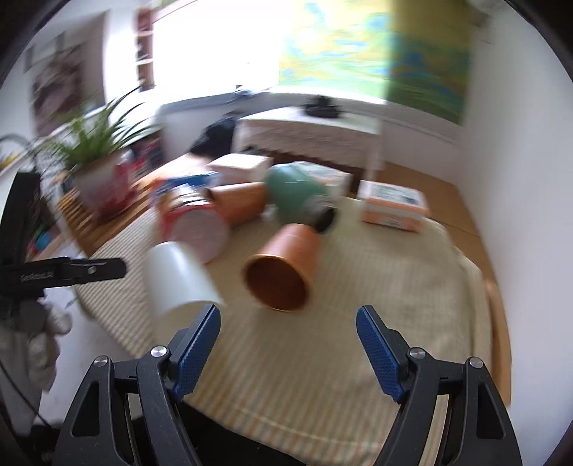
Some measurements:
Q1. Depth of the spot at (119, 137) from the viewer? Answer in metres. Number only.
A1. 0.370

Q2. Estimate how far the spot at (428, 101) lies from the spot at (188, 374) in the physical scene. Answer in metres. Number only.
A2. 1.768

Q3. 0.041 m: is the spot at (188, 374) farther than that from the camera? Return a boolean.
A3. True

